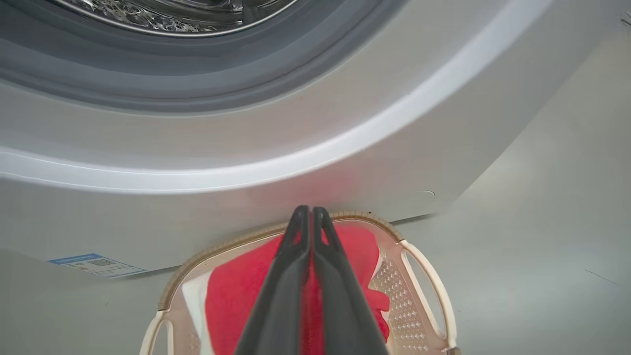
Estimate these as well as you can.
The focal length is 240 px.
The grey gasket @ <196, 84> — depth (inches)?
7 in
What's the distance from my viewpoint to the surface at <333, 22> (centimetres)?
16 cm
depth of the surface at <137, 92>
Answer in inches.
7 in
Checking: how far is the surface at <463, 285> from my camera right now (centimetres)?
43 cm
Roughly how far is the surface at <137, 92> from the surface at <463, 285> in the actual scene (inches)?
21 in
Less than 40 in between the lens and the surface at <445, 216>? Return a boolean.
true
